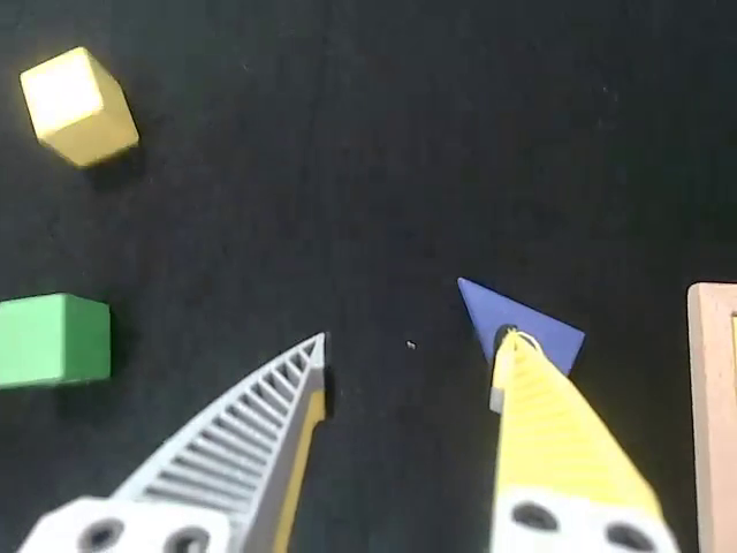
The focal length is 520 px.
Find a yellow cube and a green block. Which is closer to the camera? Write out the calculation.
Yellow cube: pixel (80, 104), depth ≈ 20.8 cm
Green block: pixel (52, 336), depth ≈ 18.1 cm
Comparison: 18.1 < 20.8
Answer: green block
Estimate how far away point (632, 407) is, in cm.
18.1
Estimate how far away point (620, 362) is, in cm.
18.5
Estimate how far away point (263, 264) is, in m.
0.210
